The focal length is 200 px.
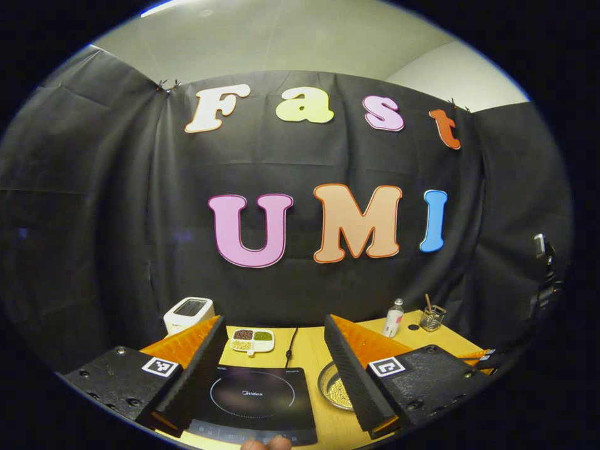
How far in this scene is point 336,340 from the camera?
109 mm

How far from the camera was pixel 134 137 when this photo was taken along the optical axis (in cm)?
57.6

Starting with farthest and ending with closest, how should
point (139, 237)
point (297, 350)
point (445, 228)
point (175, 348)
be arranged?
1. point (445, 228)
2. point (139, 237)
3. point (297, 350)
4. point (175, 348)

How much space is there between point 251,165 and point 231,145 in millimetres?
133

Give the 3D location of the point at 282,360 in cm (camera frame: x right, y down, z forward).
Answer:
(-3.8, 48.6, 49.1)

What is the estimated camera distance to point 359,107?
67.3 centimetres

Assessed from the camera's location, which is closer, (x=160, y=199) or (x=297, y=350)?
(x=297, y=350)

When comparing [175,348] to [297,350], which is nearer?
[175,348]

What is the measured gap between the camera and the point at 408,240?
704 mm

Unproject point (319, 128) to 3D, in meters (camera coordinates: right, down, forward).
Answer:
(0.084, -0.412, 0.673)

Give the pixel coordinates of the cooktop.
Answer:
[257, 394]

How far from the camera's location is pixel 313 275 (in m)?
0.704

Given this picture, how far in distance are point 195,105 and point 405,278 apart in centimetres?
128.1

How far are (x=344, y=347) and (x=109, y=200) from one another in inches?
35.16

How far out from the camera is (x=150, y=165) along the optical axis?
0.660 m

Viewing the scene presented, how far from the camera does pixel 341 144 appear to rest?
0.672 meters

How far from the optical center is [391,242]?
69.2 cm

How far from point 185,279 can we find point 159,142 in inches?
27.86
